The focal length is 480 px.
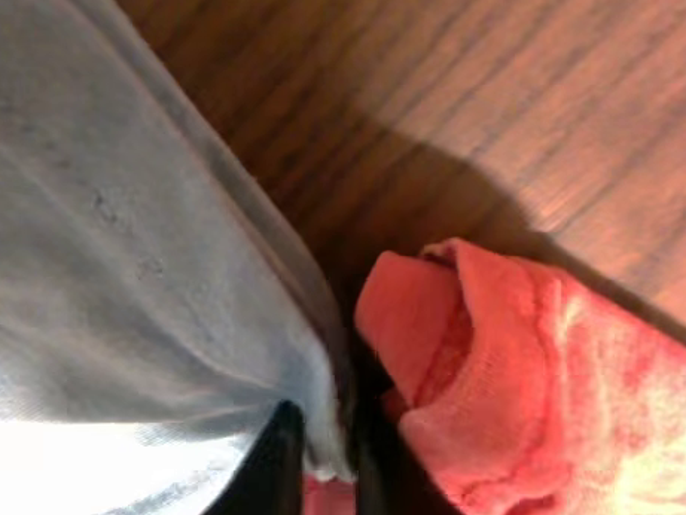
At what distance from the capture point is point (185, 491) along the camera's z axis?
0.316ft

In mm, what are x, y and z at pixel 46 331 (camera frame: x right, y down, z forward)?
(-49, 12, 77)

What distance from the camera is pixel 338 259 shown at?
0.085 m

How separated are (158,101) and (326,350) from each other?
0.154ft

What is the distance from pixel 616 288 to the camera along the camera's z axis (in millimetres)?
96

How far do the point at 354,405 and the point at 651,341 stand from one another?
56 mm

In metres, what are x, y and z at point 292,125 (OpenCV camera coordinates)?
(-0.008, -0.020, 0.074)

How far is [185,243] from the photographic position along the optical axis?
7.4 centimetres

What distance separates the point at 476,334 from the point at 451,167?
0.090 feet

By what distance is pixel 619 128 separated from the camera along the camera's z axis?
0.268 feet

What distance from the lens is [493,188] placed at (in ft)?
0.273

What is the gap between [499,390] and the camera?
0.248ft

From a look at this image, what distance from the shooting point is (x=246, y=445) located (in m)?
0.092

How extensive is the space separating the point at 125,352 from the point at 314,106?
2.00 inches
